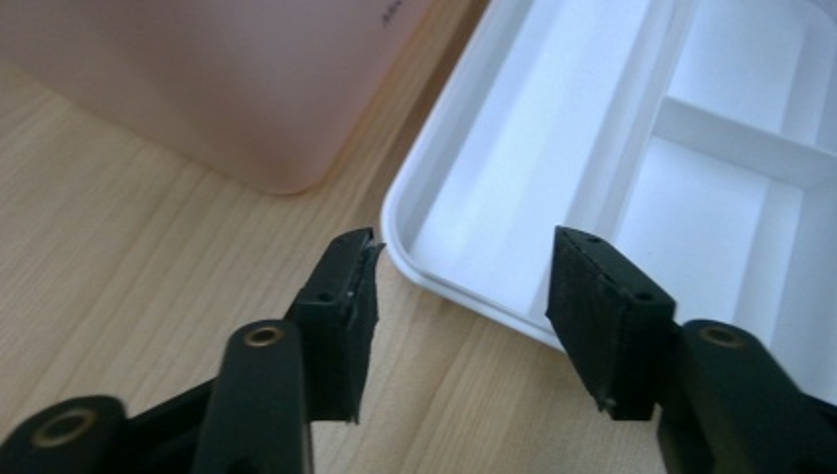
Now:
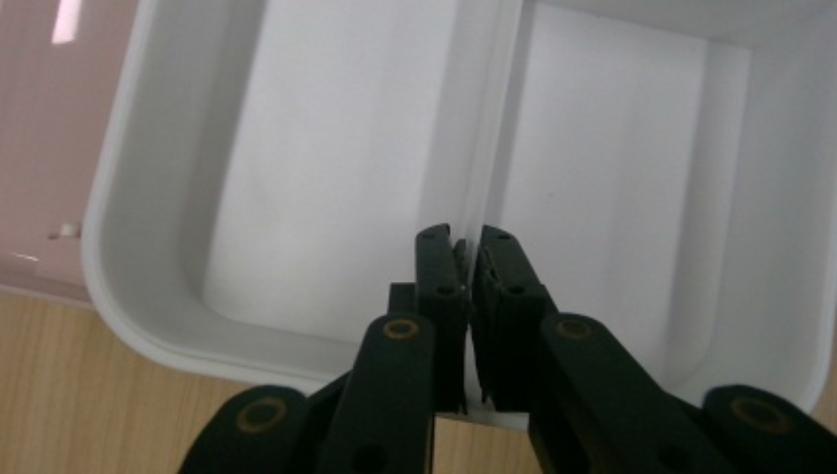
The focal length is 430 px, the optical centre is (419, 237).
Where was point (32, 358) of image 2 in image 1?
out of view
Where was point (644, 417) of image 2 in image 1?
on the gripper
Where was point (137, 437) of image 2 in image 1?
out of view
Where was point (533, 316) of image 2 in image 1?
on the gripper
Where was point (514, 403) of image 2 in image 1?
on the gripper
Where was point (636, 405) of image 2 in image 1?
on the gripper
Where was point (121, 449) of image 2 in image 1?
out of view
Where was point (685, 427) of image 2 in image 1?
on the gripper
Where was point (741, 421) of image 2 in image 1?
on the gripper
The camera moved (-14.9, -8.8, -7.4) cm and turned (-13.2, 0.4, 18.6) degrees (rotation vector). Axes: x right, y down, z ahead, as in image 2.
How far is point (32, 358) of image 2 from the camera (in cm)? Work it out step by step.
In image 1: out of view, so can't triangulate
Estimated depth ≈ 27.7 cm
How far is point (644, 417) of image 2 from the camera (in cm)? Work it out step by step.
In image 1: it moves with the camera, so can't triangulate
Estimated depth ≈ 5.1 cm
